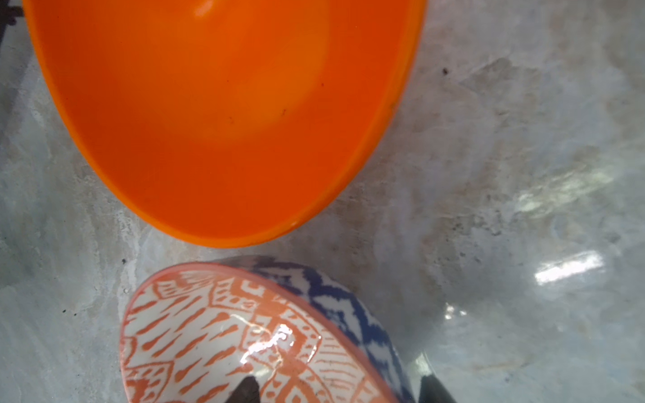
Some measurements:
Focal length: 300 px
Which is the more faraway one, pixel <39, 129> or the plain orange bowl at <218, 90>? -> Pixel <39, 129>.
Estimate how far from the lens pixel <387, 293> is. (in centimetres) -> 12.5 centimetres.
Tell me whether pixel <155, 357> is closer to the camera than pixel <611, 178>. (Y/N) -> N.
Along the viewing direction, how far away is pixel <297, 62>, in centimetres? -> 10.6 centimetres.
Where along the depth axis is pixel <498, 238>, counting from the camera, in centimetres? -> 10.3 centimetres.
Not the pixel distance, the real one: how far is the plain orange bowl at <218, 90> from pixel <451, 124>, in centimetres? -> 8.6 centimetres.
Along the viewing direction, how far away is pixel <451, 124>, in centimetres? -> 10.3 centimetres.
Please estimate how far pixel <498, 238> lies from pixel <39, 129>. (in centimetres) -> 26.8 centimetres.
